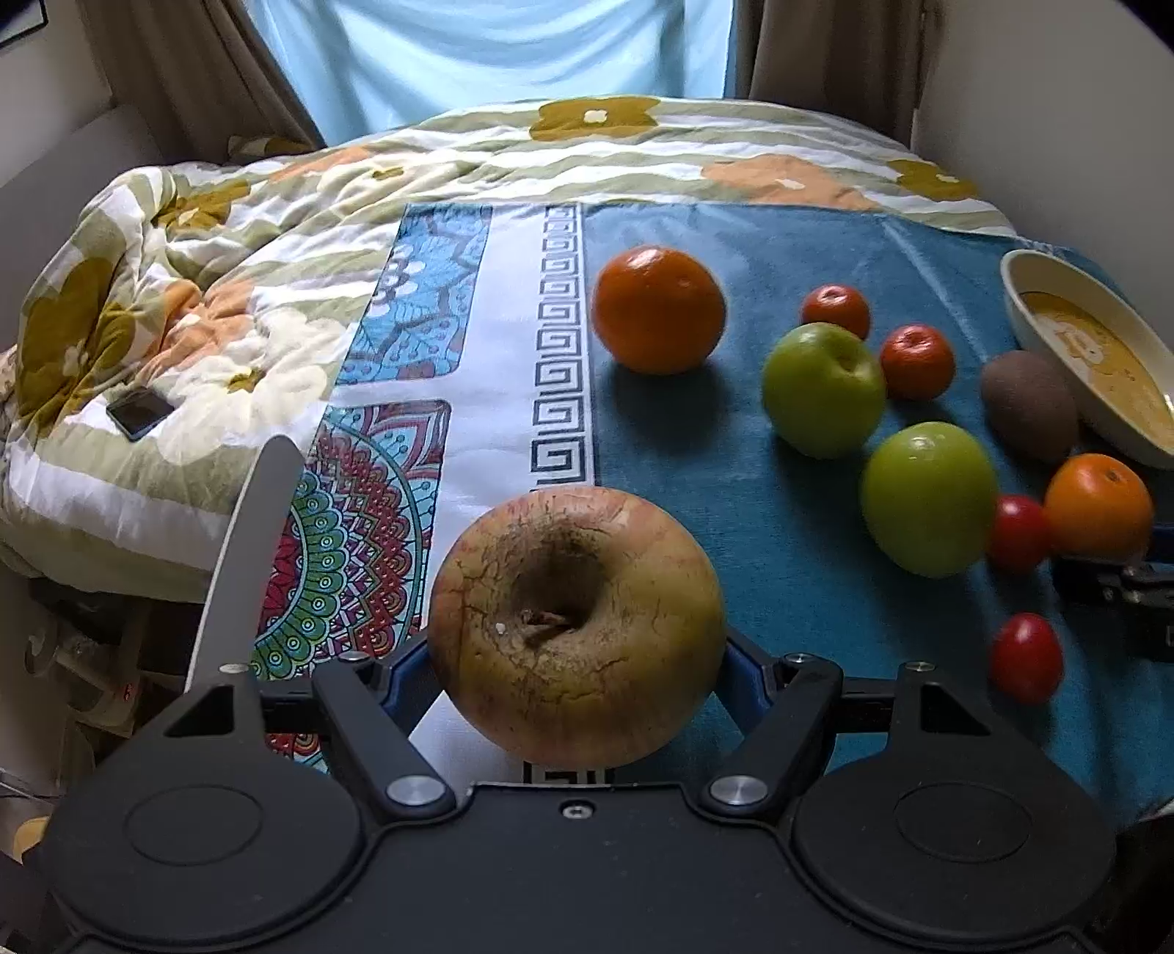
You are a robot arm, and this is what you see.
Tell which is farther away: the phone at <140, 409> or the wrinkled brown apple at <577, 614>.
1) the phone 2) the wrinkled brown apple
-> 1
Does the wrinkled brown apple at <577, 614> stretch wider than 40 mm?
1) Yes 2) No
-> 1
